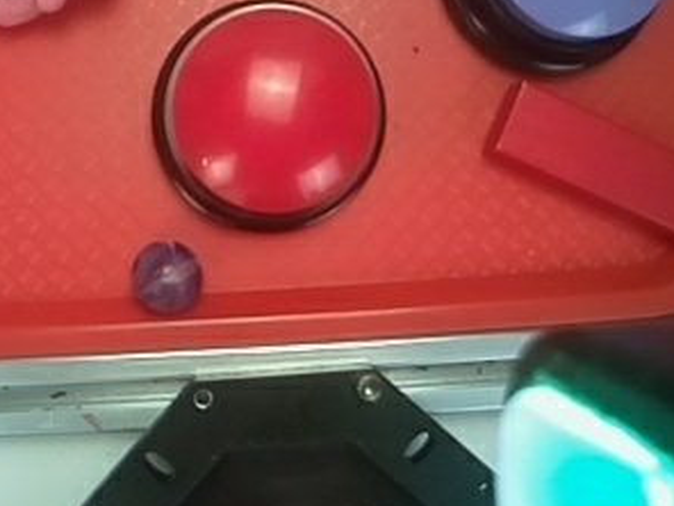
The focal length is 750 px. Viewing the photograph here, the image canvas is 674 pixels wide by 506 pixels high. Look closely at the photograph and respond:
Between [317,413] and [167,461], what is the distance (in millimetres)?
55

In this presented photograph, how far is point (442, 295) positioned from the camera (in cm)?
29.4

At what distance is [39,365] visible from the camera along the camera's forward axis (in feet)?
0.903

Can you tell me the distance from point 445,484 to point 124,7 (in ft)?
0.683

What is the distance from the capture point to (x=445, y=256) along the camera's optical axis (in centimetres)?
30.0

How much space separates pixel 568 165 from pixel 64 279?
19.5cm

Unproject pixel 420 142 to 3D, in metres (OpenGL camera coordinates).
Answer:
(0.033, 0.042, -0.295)

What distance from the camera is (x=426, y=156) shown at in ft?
0.971

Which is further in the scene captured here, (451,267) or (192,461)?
(451,267)

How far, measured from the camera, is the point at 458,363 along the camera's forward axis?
0.290 metres

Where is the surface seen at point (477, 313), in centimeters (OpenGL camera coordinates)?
(5.2, -2.2, -29.1)

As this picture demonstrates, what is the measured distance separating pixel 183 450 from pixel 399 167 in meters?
0.132

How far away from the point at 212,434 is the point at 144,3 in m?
0.162

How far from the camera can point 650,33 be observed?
30.6cm

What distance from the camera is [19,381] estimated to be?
0.274 meters

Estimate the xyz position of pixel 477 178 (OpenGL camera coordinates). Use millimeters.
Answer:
(55, 29, -300)

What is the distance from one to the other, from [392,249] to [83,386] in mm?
129

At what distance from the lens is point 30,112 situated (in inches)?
10.67

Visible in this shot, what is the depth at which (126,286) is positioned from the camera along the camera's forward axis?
281mm
